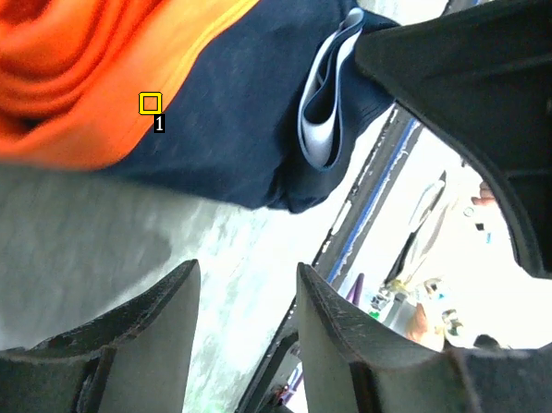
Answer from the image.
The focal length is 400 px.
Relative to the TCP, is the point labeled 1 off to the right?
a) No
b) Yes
a)

